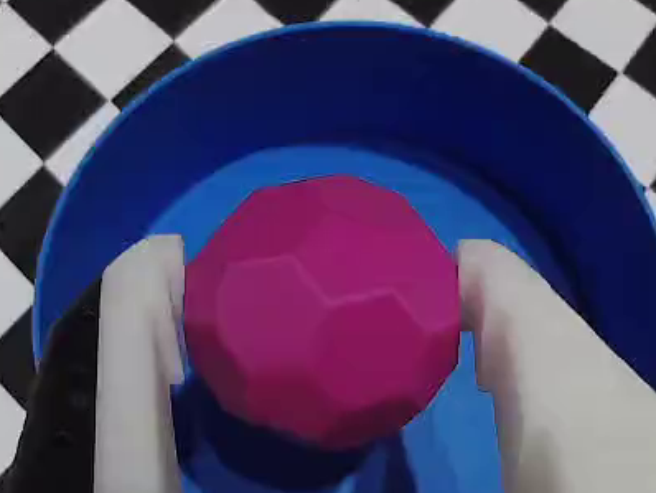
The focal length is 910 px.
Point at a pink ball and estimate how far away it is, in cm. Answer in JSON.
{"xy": [323, 305], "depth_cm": 10.3}
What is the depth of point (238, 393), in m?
0.109
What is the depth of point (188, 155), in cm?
16.7
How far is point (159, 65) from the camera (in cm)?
19.2
